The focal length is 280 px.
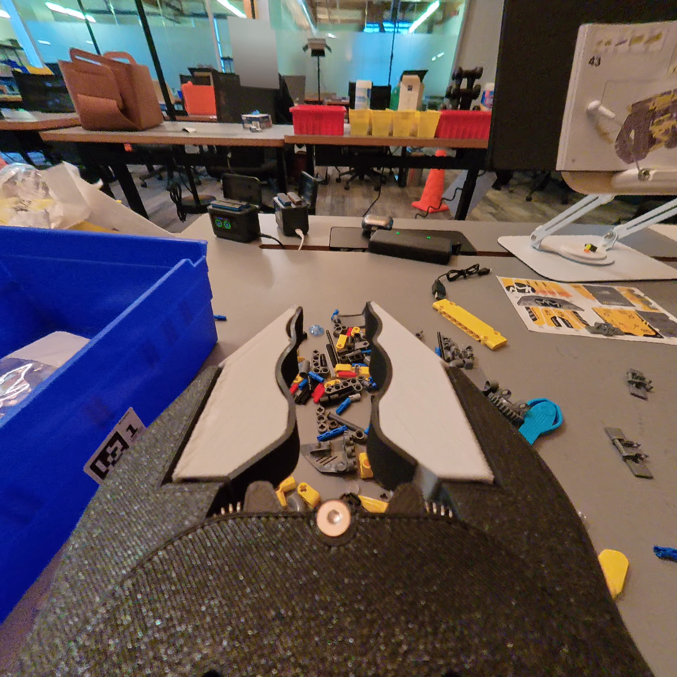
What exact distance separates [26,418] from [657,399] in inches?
16.99

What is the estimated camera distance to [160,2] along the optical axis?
4.181 m

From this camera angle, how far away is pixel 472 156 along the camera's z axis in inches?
59.88

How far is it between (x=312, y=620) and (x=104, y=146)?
2.307 meters

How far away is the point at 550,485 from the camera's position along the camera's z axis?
62 mm

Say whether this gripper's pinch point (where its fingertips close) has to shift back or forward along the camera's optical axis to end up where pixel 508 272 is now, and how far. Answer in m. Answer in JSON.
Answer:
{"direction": "forward", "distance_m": 0.279}

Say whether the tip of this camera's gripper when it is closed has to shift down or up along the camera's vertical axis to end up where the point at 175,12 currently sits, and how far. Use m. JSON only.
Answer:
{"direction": "up", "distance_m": 4.796}

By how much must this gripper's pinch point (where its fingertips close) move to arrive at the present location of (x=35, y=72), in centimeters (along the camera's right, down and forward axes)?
(-296.8, -259.7, 263.2)

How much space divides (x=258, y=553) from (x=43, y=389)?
5.20 inches

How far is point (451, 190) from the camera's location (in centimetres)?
223.0

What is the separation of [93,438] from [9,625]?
0.244ft

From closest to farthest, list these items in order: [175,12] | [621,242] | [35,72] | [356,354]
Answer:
[356,354], [621,242], [35,72], [175,12]

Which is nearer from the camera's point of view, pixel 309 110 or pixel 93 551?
pixel 93 551

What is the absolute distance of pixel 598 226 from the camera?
0.599 m

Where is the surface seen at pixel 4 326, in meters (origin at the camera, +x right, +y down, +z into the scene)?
(-0.314, -0.011, 0.267)

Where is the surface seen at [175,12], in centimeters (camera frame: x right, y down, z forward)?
(-240.4, -481.2, 418.8)

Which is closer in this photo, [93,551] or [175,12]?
[93,551]

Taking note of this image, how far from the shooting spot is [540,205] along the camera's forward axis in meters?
3.286

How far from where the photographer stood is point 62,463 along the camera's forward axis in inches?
5.36

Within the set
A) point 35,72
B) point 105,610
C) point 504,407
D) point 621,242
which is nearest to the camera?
point 105,610

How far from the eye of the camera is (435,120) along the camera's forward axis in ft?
4.584

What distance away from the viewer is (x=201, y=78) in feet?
11.820

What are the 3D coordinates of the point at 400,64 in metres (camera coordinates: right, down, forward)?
(1.004, -4.473, 4.635)

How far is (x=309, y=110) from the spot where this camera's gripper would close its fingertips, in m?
1.635

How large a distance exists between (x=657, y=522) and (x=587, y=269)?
15.23 inches

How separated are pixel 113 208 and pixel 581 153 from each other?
594 millimetres

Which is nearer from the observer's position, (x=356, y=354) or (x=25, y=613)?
(x=25, y=613)
